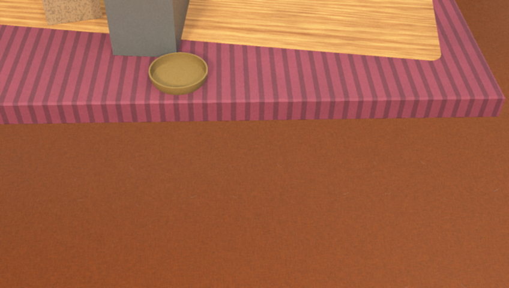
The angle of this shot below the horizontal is 44°.
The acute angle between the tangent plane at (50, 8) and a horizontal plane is 90°.
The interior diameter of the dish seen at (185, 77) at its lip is 6 cm.
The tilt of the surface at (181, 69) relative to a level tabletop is 0°.
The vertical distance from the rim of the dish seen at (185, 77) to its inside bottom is 1 cm.
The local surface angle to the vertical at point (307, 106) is 0°.
